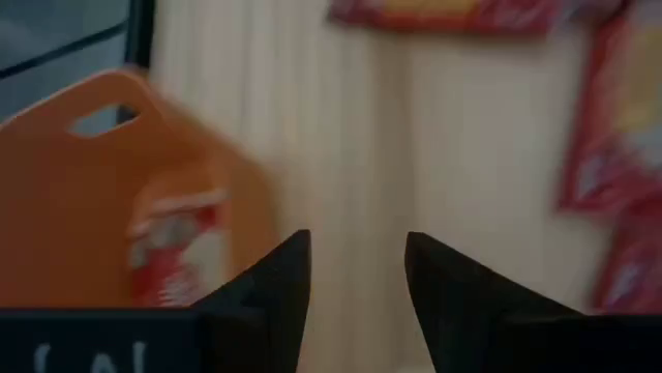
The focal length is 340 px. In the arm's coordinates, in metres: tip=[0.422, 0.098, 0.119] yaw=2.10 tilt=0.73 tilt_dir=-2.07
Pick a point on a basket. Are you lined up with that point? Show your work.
Basket: at (93, 197)
Spot straight below the gripper: (429, 263)
Gap right in the image ≈ -0.261 m
Gap up in the image ≈ 0.057 m
Image right, in the arm's axes = (cos(yaw), sin(yaw)) = (cos(2.10), sin(2.10)) = (-0.505, 0.863)
Image up, in the arm's axes = (-sin(yaw), cos(yaw)) = (-0.863, -0.505)
Move = gap right × image right + gap up × image up = -0.261 × (-0.505, 0.863) + 0.057 × (-0.863, -0.505) = (0.083, -0.254) m
New position = tip + move = (0.422, 0.098) + (0.083, -0.254) = (0.505, -0.156) m
Length of the move = √(0.083² + (-0.254)²) = 0.267 m
Lined up (within 0.02 m)? 0.267 ≥ 0.02, so no
